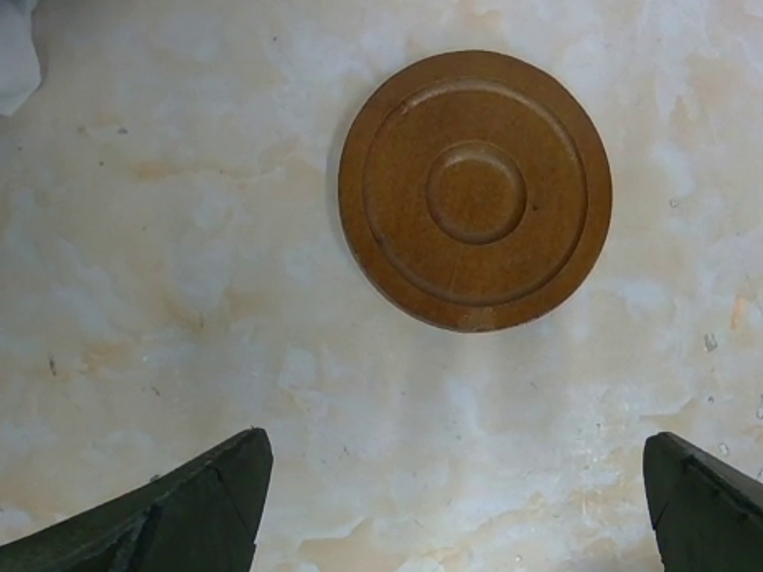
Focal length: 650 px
**Question:** Check whether the dark brown coaster at pixel [475, 192] measures more than 26 centimeters from side to side.
**Answer:** no

**Question:** Camera-to-dark brown coaster at pixel [475, 192] range? No need to be exact.
**Answer:** Close to 26 centimeters.

